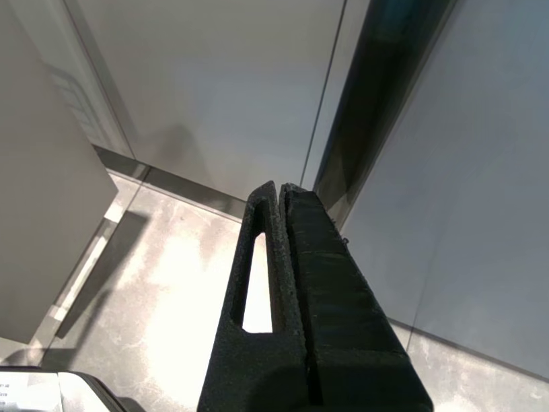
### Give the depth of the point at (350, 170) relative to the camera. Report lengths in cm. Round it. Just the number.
54

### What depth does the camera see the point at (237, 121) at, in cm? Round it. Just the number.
56

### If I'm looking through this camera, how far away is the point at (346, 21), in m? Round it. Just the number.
0.38

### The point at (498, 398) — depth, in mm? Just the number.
750

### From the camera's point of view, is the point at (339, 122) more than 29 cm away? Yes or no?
Yes.

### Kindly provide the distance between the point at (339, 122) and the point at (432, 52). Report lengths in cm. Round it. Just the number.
23

